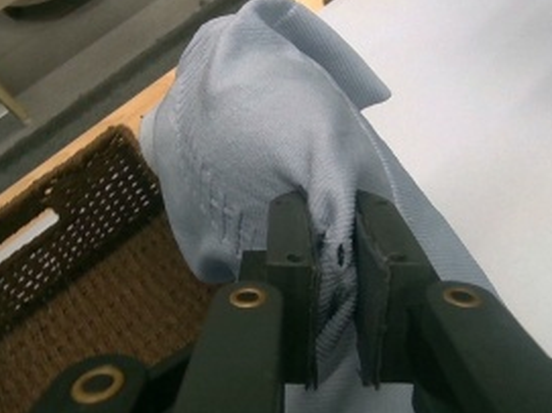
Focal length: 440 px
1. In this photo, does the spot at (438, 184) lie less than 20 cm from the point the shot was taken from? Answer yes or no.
no
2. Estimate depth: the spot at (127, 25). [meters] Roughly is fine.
1.59
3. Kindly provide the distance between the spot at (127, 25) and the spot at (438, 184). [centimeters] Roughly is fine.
149
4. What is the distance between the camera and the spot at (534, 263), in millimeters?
376
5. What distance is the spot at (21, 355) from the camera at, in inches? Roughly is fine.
16
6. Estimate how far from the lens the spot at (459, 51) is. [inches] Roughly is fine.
20
